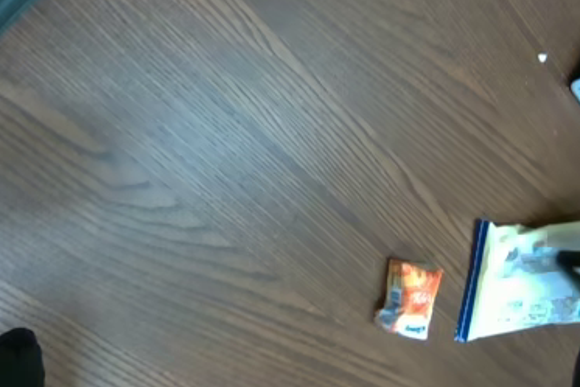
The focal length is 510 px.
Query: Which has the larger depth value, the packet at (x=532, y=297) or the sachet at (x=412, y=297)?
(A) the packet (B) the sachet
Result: (A)
